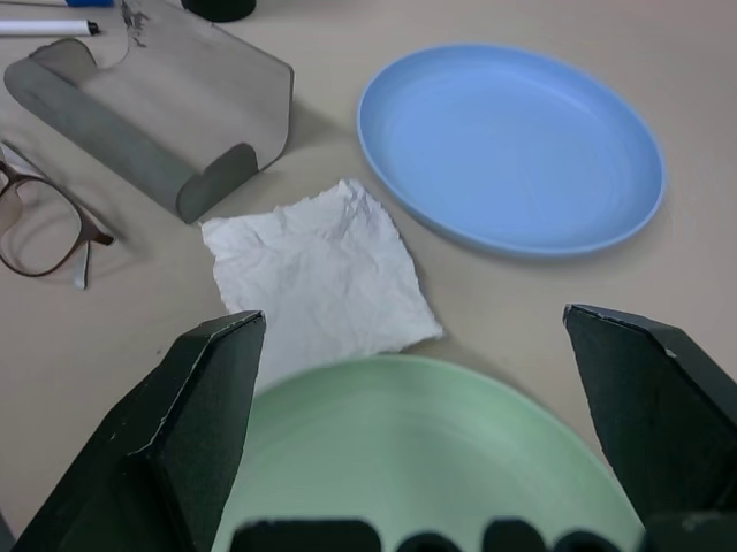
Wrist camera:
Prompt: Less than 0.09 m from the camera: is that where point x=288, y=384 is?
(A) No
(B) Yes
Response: A

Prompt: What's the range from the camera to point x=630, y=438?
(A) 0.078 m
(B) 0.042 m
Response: A

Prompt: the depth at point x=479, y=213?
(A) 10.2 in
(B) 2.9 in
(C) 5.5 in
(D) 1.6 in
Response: A

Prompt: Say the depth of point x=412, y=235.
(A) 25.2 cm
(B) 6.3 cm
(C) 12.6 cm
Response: A

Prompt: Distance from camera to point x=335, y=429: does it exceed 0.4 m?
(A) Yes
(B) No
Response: B

